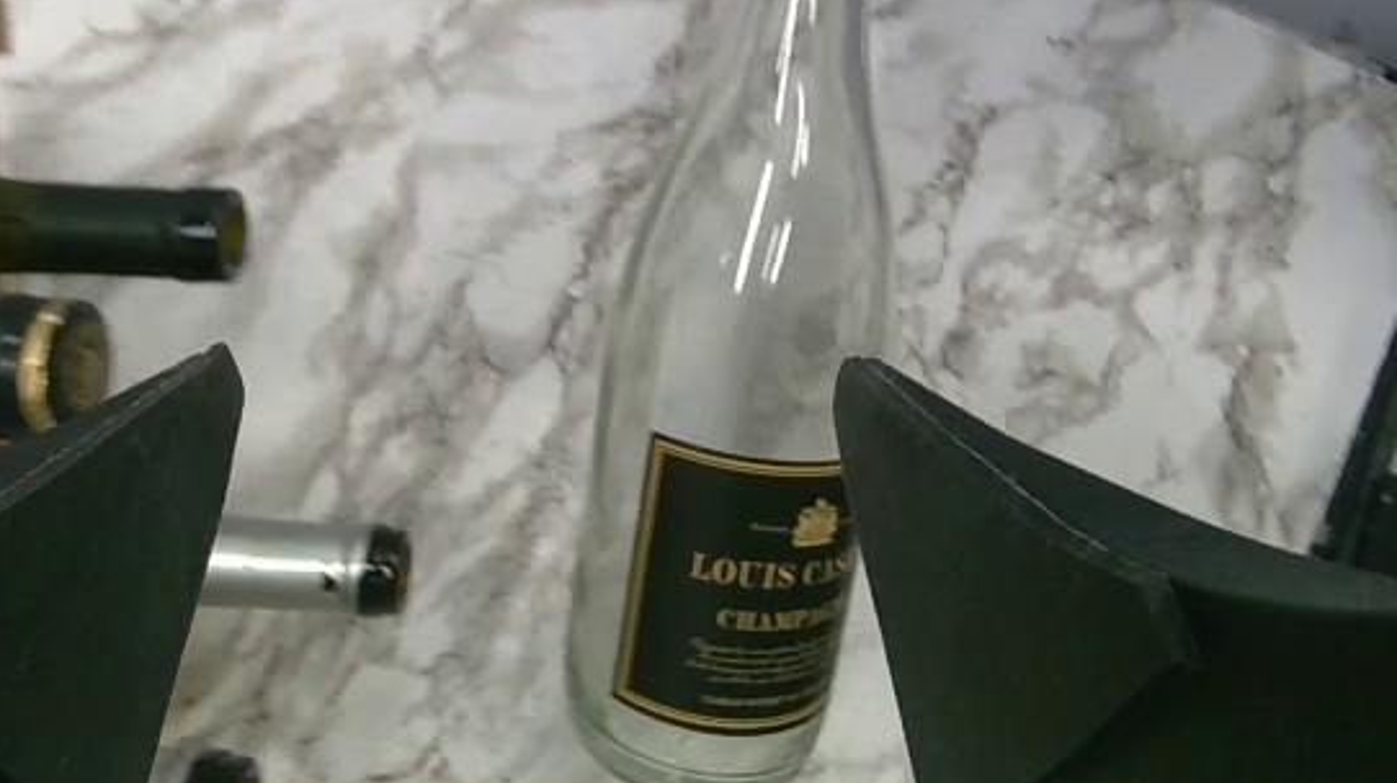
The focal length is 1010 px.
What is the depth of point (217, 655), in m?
0.381
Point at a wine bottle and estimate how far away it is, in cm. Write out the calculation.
Pixel: (277, 565)
Edge pixels: (304, 610), (310, 525)
Apparent size = √((310 − 304)² + (610 − 525)²) = 85 px
Real size ≈ 2.5 cm
Distance from the camera = focal length × real size / apparent size = 1010 × 2.5 / 85 = 29.7 cm
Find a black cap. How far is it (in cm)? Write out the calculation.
Pixel: (385, 578)
Edge pixels: (377, 613), (397, 531)
Apparent size = √((397 − 377)² + (613 − 531)²) = 84 px
Real size ≈ 2.5 cm
Distance from the camera = focal length × real size / apparent size = 1010 × 2.5 / 84 = 30.1 cm
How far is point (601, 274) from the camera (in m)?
0.473
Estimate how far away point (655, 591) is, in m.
0.279
